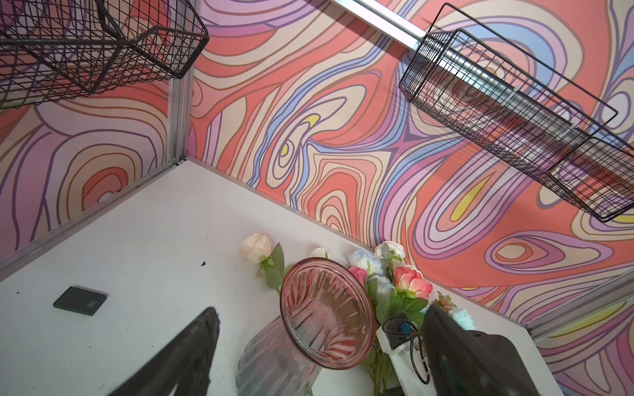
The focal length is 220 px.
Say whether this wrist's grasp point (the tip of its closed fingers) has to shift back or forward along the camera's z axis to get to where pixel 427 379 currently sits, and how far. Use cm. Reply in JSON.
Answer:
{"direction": "forward", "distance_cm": 16.8}

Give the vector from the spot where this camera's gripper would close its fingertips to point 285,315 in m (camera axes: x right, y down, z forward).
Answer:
(-0.028, 0.046, 0.095)

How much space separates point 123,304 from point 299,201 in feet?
1.369

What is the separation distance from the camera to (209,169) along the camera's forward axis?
0.625 metres

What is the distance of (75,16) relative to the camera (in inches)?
11.49

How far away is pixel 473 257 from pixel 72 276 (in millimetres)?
867

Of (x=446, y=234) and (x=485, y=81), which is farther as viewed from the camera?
(x=446, y=234)

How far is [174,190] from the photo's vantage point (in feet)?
1.650

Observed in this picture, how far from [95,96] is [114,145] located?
102 millimetres

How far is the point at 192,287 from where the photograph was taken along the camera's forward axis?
0.374 m

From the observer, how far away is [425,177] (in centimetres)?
55.7

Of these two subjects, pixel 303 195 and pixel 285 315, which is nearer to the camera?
pixel 285 315

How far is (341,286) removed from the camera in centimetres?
24.8

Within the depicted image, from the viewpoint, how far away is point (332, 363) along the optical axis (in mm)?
177

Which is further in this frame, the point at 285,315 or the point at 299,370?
the point at 299,370

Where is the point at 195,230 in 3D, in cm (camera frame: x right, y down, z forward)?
(-25.5, 6.9, 45.5)

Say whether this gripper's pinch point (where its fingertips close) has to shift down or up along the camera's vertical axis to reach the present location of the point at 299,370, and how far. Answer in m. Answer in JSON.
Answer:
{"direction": "down", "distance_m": 0.120}

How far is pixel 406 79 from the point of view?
0.448 meters

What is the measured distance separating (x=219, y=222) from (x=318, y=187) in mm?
265

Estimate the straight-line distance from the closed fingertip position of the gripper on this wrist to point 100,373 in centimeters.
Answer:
34.8

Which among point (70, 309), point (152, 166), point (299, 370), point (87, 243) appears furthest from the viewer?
point (152, 166)

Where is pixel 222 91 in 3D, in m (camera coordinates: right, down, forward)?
(-0.234, -0.233, 0.536)

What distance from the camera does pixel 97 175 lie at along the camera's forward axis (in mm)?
431

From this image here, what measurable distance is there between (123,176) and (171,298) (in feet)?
1.030

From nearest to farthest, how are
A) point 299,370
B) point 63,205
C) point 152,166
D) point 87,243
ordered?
point 299,370
point 87,243
point 63,205
point 152,166

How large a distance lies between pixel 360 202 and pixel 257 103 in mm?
358

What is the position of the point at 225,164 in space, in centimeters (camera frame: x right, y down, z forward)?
(-26.6, -8.0, 63.0)
